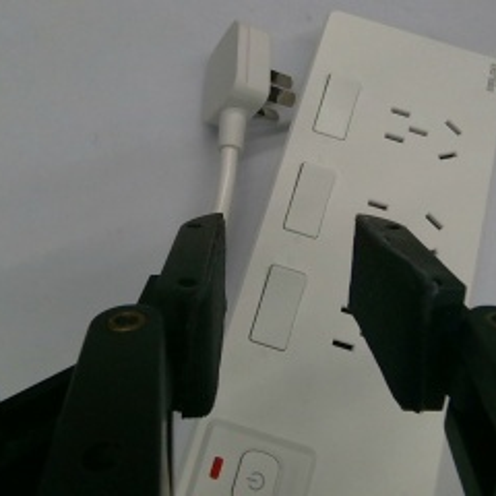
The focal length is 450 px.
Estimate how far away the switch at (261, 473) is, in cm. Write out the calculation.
True size ≈ 1.3 cm
Opposite edges: (238, 473), (277, 473)
Apparent size = 277 - 238 = 39 px
Distance from the camera = focal length × true size / apparent size = 450 × 1.3 / 39 = 15.0 cm
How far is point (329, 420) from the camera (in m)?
0.16
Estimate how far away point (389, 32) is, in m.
0.20
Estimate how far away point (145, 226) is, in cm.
19.5
